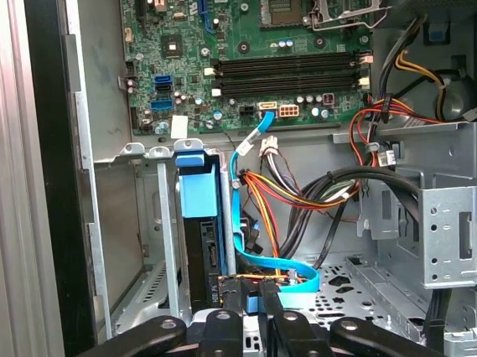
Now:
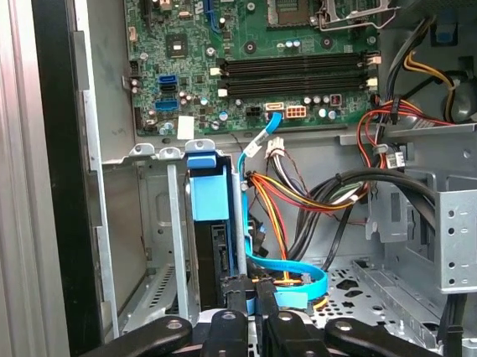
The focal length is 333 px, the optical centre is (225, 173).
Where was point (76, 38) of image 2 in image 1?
[68, 41]
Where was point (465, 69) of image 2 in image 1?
[458, 67]
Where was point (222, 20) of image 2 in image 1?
[216, 21]
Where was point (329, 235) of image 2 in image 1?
[323, 233]
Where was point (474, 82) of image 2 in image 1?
[466, 81]
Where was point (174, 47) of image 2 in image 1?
[169, 47]
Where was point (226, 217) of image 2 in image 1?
[215, 214]
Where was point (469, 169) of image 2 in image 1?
[454, 167]
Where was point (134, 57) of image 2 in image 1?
[130, 58]
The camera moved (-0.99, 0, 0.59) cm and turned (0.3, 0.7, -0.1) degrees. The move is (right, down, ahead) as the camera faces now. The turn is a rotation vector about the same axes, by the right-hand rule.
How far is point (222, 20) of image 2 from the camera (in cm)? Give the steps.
In image 1: (216, 21)
Lens distortion: small
Corrected for the turn = (216, 21) rotated by (-0.3, -0.7, 0.1) degrees = (212, 23)
Disparity in x = 212 - 222 = -10 px
Pixels from centre = 212 - 225 = -13 px
Depth = (focal length · move right - pixels from centre · move ahead) / disparity = (333 · (-0.99) - (-13) · 0.59) / (-10) = (-329.67 - (-7.67)) / (-10) = -322 / (-10) = 32.2 cm
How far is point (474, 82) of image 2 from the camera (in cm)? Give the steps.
In image 1: (466, 81)
Lens distortion: small
Corrected for the turn = (466, 81) rotated by (-0.3, -0.7, 0.1) degrees = (460, 84)
Disparity in x = 460 - 474 = -14 px
Pixels from centre = 460 - 225 = 235 px
Depth = (focal length · move right - pixels from centre · move ahead) / disparity = (333 · (-0.99) - 235 · 0.59) / (-14) = (-329.67 - 138.65) / (-14) = -468.32 / (-14) = 33.5 cm
